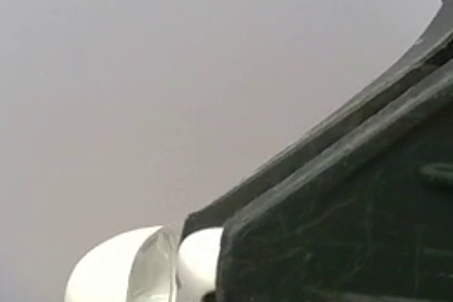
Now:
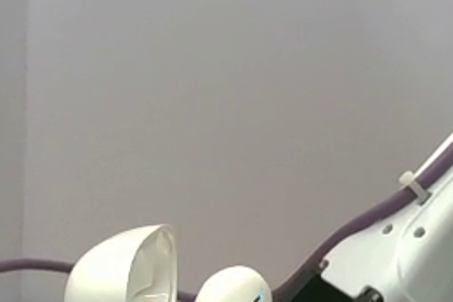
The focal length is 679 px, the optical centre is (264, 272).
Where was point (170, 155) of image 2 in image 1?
[147, 142]
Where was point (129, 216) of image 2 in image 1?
[99, 209]
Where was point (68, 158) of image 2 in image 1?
[27, 149]
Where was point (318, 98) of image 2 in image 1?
[317, 71]
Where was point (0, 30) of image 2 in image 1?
out of view
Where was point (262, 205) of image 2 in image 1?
hidden
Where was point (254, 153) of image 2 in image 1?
[244, 138]
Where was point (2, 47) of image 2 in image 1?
out of view
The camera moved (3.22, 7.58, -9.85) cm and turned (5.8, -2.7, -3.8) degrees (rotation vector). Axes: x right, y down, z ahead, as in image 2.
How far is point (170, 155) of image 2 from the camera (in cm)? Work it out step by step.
Match in image 1: (147, 142)
Lens distortion: small
Without the rotation = (147, 142) rotated by (-5.8, 2.7, 3.8) degrees = (188, 206)
Disparity in y = 206 - 155 = 51 px
Pixels from centre = 206 - 272 = -66 px
Depth = (focal length × move down - pixels from centre × move ahead) / disparity = (679 × 7.58 - (-66) × (-9.85)) / 51 = (5146.82 - 650.1) / 51 = 4496.72 / 51 = 88.2 cm
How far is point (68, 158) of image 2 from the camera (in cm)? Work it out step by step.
Match in image 1: (27, 149)
Lens distortion: small
Without the rotation = (27, 149) rotated by (-5.8, 2.7, 3.8) degrees = (71, 206)
Disparity in y = 206 - 158 = 48 px
Pixels from centre = 206 - 272 = -66 px
Depth = (focal length × move down - pixels from centre × move ahead) / disparity = (679 × 7.58 - (-66) × (-9.85)) / 48 = (5146.82 - 650.1) / 48 = 4496.72 / 48 = 93.7 cm
